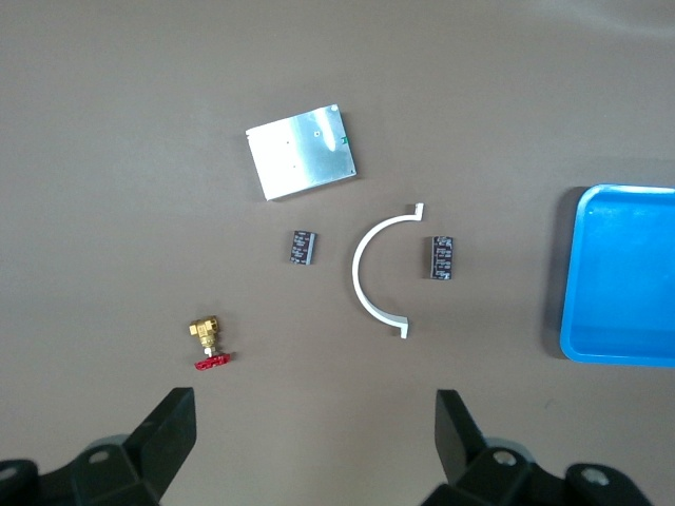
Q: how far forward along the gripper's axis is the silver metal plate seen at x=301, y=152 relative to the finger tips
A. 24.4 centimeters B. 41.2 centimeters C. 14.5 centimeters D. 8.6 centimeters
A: B
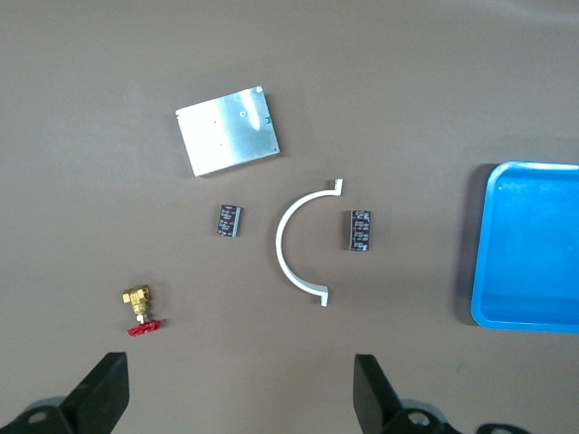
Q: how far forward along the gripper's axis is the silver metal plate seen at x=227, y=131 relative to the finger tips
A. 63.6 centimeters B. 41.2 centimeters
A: B
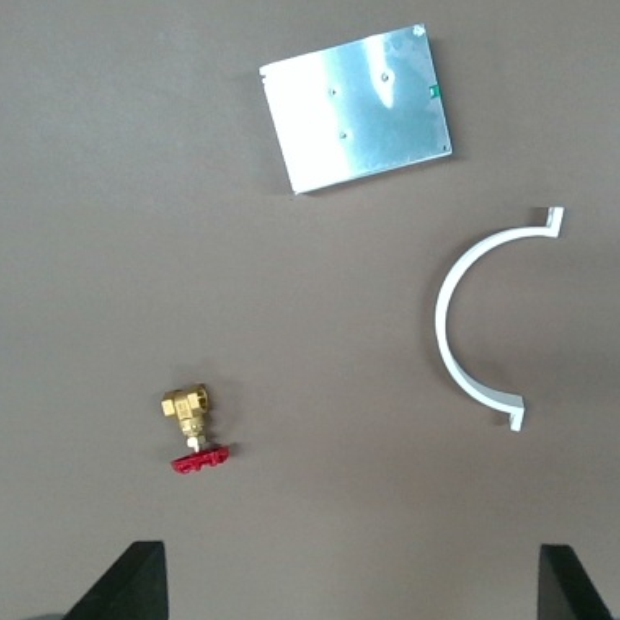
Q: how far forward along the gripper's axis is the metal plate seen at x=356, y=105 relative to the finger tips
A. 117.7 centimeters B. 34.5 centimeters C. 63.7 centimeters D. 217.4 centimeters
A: B
